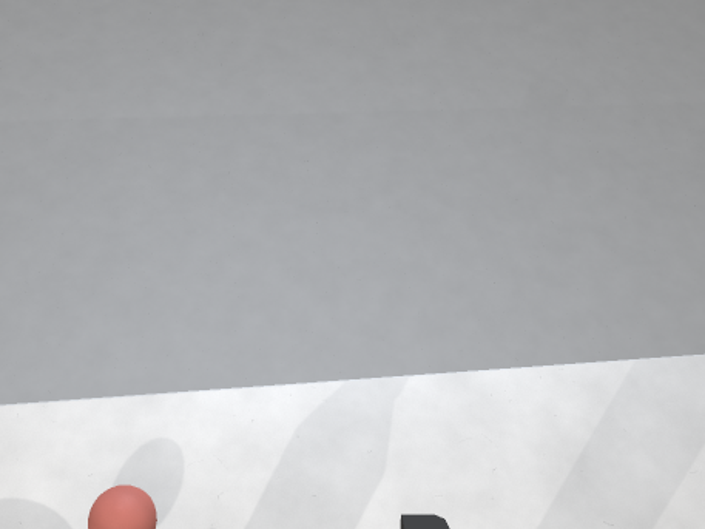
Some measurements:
The spot at pixel column 546, row 239 farther than the spot at pixel column 321, row 518 by? Round it. Use a full sentence.

Seen from the camera, the spot at pixel column 546, row 239 lies further off than the spot at pixel column 321, row 518 by about 1.3 meters.

Tell me how far into the scene the spot at pixel column 141, row 96 sits, measured from the camera. Round it. Use a full sentence.

The spot at pixel column 141, row 96 sits 1.9 meters from the camera.

What's the depth to the ball @ column 122, row 520? Round it. Use a full sentence.

The ball @ column 122, row 520 has a depth from the camera of 0.4 meters.

What's the camera's distance to the spot at pixel column 556, row 128? Round it. Use a full sentence.

From the viewpoint of this photo, the spot at pixel column 556, row 128 is 2.1 meters away.

